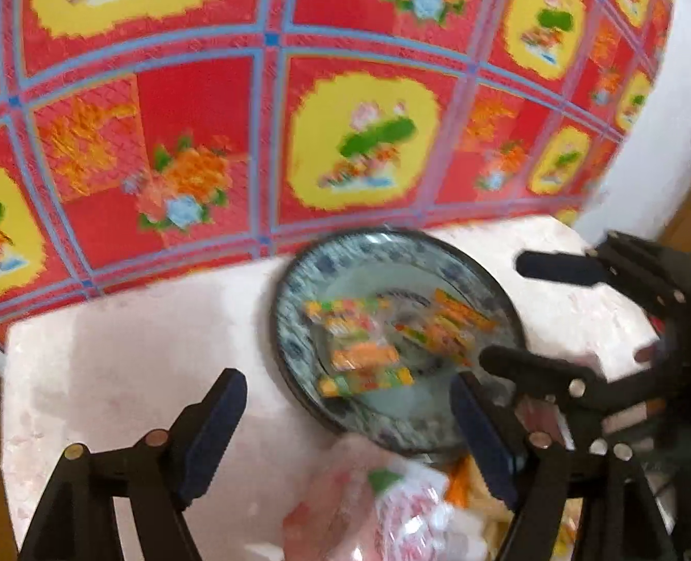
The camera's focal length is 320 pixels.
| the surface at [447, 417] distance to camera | 6.5 inches |
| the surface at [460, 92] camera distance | 7.9 inches |
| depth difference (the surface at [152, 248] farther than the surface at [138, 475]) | 5.6 inches |
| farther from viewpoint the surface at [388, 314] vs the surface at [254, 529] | the surface at [388, 314] |
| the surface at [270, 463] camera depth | 5.5 inches |
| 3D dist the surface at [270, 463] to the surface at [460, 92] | 10.9 inches |
